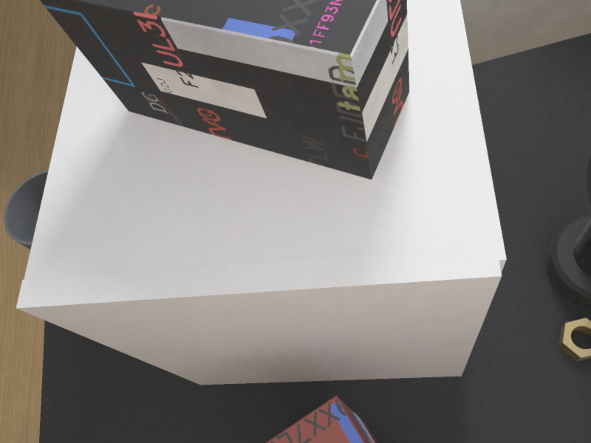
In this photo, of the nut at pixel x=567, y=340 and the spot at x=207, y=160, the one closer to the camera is the spot at x=207, y=160.
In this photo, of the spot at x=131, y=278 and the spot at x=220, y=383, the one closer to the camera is the spot at x=131, y=278.
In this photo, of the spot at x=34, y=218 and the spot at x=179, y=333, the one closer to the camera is the spot at x=179, y=333.
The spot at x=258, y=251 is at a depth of 11 in.
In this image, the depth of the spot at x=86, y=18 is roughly 10 in.
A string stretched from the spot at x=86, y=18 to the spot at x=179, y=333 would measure 8 in.
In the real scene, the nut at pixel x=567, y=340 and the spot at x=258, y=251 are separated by 13 in, point to point.
